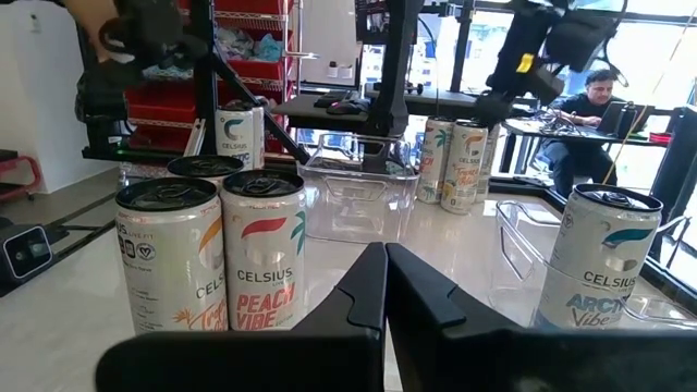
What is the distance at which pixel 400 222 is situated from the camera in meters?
0.488

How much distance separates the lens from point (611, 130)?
2804 millimetres

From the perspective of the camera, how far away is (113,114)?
791 mm

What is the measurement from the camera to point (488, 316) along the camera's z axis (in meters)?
0.062

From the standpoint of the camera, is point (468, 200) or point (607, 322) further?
point (468, 200)

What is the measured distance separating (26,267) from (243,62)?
125.51 inches

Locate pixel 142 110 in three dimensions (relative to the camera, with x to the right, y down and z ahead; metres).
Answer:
(-1.851, -0.762, 3.049)

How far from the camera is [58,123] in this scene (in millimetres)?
2406

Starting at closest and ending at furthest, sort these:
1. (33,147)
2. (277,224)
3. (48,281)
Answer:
(277,224) < (48,281) < (33,147)

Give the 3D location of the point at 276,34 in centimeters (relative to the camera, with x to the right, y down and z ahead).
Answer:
(-78.7, -163.3, 350.7)

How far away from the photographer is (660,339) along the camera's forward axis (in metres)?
0.035

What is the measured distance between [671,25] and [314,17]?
324.5cm

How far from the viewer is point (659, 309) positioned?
1.303ft

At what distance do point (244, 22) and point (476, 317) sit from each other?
4.014m

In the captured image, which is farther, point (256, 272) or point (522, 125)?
point (522, 125)

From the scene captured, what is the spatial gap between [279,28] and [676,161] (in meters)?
3.386

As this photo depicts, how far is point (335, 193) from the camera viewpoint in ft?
1.549
